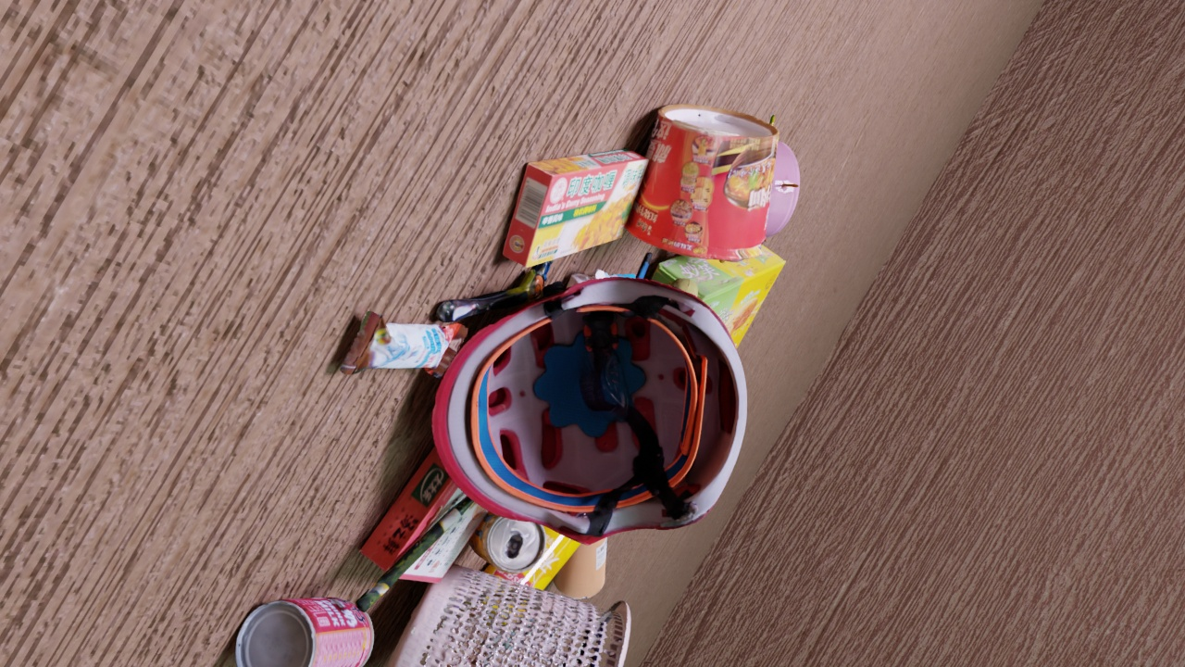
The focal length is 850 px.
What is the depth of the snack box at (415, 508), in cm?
74.4
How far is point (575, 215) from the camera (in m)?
0.68
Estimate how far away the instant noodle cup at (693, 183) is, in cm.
76.8
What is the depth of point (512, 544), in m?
0.80
